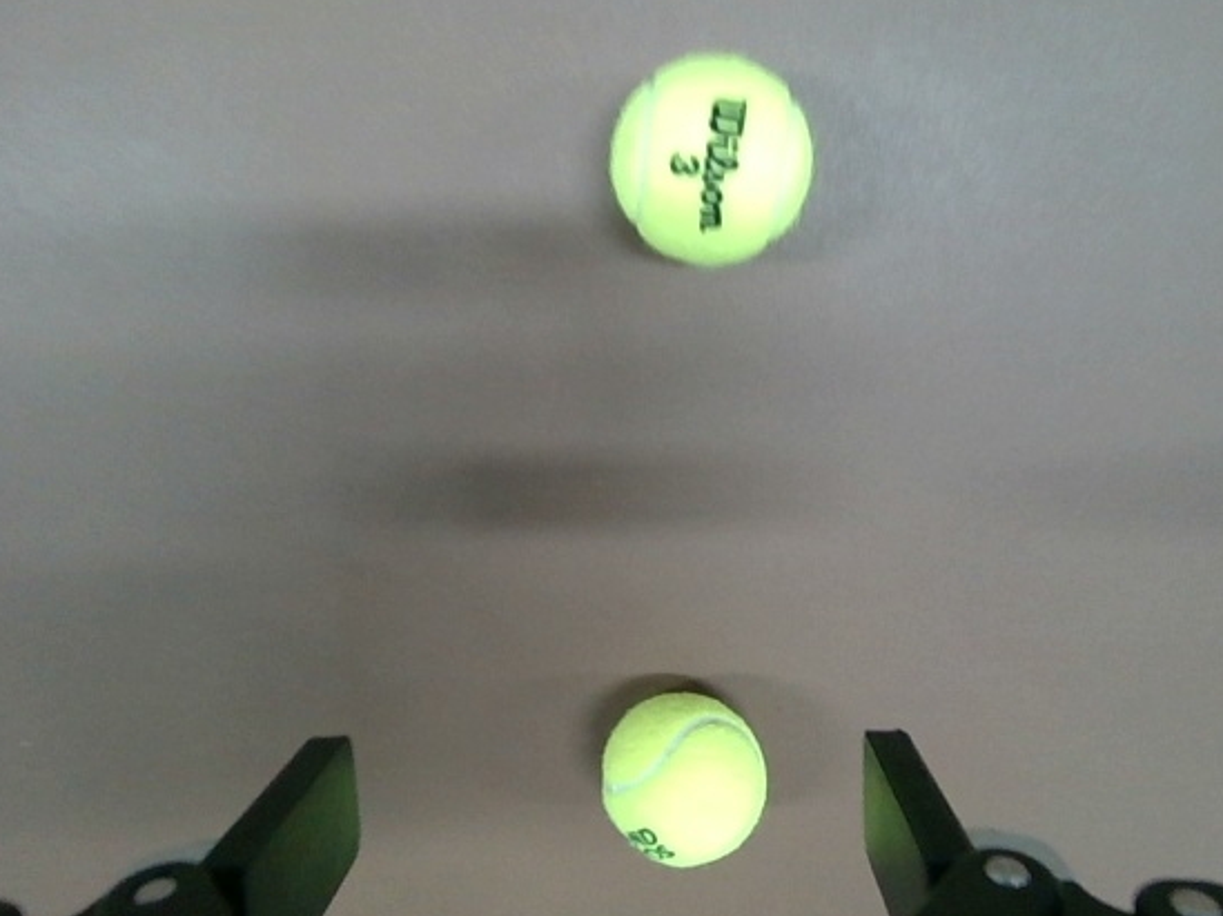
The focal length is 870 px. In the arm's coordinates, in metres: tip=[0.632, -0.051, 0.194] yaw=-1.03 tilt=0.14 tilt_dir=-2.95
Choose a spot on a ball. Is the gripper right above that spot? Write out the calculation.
Ball: pixel (713, 154)
Where the gripper would land: (657, 463)
Gap right in the picture ≈ 0.023 m
Gap up in the picture ≈ 0.117 m
Picture right, in the arm's axes = (cos(yaw), sin(yaw)) = (cos(-1.03), sin(-1.03)) = (0.515, -0.857)
Picture up, in the arm's axes = (-sin(yaw), cos(yaw)) = (0.857, 0.515)
Move = gap right · picture right + gap up · picture up = 0.023 · (0.515, -0.857) + 0.117 · (0.857, 0.515) = (0.112, 0.041) m
Goal = tip + move = (0.632, -0.051) + (0.112, 0.041) = (0.744, -0.010) m
Distance to move = √(0.112² + 0.041²) = 0.119 m
Lined up (within 0.02 m)? 0.119 ≥ 0.02, so no
